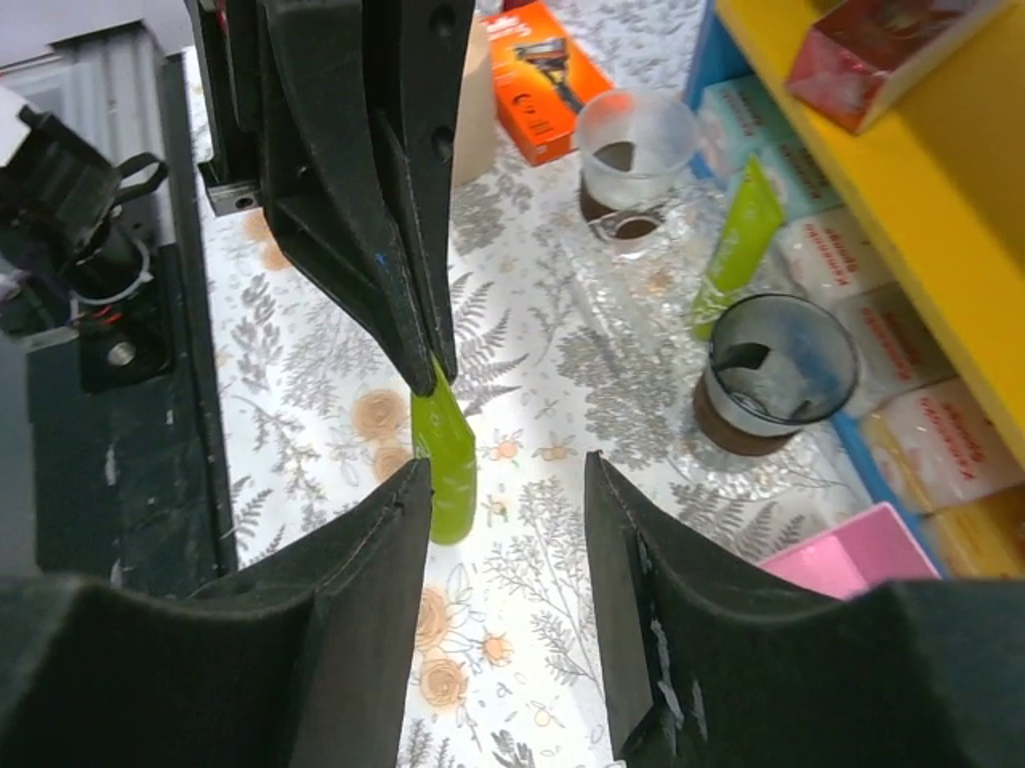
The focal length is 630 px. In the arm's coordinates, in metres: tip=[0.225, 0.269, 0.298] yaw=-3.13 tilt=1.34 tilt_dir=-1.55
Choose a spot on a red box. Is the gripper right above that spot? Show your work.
Red box: at (870, 48)
Where the gripper would land: (524, 619)
Gap right in the image ~ 0.195 m
Gap up in the image ~ 0.277 m
Image right, in the arm's axes = (cos(yaw), sin(yaw)) = (cos(-3.13), sin(-3.13)) = (-1.000, -0.012)
Image up, in the arm's axes = (-sin(yaw), cos(yaw)) = (0.012, -1.000)
Move = gap right * image right + gap up * image up = 0.195 * (-1.000, -0.012) + 0.277 * (0.012, -1.000) = (-0.192, -0.279) m
Goal = tip + move = (0.225, 0.269) + (-0.192, -0.279) = (0.033, -0.010) m
Distance to move = sqrt((-0.192)**2 + (-0.279)**2) = 0.339 m
Lined up (within 0.02 m)? 0.339 >= 0.02, so no
